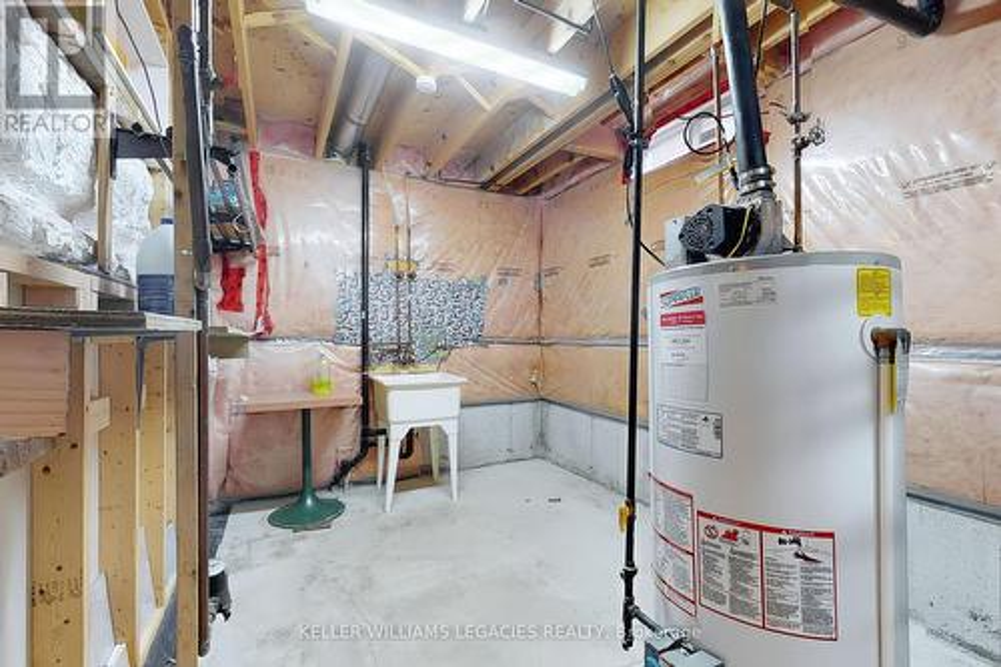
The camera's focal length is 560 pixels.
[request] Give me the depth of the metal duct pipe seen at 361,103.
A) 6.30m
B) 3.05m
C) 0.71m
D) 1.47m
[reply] B)
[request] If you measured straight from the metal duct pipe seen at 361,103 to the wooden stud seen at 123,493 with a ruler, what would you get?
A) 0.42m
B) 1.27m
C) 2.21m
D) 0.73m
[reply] C)
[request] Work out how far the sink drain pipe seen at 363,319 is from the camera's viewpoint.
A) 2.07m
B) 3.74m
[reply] B)
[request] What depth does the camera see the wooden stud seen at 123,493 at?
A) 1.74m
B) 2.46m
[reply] A)
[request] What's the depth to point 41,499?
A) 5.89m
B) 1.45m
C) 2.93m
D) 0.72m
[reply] B)
